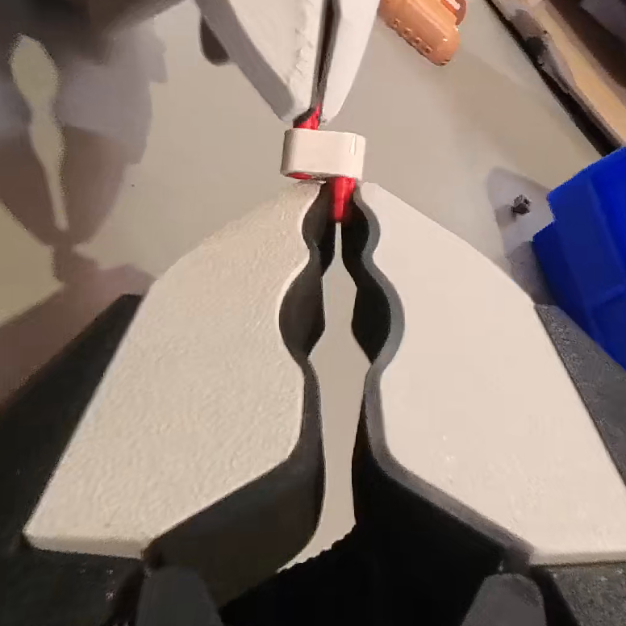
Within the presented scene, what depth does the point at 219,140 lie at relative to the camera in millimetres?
234

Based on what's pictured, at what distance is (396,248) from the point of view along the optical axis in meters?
0.11

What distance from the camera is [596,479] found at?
0.237ft

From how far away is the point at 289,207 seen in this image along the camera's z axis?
0.382 feet

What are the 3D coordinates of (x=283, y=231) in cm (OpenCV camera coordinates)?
(-0.5, -1.5, 11.0)

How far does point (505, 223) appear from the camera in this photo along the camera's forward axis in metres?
0.34

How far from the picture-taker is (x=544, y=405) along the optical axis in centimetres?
8.0

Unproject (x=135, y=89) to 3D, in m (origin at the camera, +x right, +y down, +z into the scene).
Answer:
(-0.061, -0.078, 0.219)

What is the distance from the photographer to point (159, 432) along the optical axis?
3.06 inches

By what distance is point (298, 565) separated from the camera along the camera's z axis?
0.19 metres

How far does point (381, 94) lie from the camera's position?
0.32 meters

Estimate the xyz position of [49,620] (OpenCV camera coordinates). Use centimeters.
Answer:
(-2.3, 2.6, 6.2)
